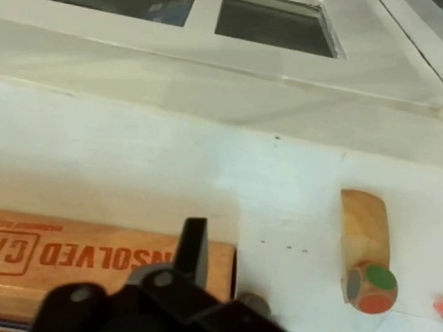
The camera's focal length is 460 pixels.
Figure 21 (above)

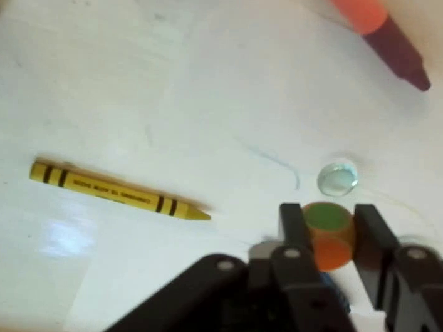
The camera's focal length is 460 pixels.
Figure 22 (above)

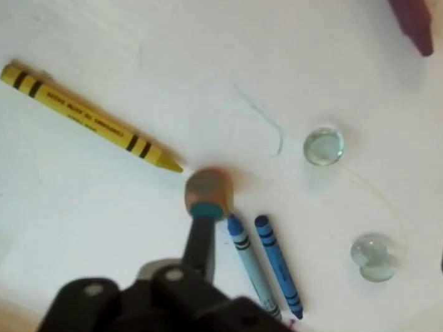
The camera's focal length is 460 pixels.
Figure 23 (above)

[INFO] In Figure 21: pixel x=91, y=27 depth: 332 millimeters
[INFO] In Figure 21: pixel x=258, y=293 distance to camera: 286 millimeters
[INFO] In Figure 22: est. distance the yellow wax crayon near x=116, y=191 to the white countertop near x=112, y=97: 51 millimeters
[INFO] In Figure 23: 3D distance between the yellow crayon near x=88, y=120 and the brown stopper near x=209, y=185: 61 millimeters
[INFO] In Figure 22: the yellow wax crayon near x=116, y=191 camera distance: 217 millimeters
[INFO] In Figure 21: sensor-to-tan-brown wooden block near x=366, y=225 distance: 228 millimeters
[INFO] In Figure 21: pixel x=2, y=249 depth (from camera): 234 millimeters
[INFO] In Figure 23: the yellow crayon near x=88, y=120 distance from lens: 205 millimeters
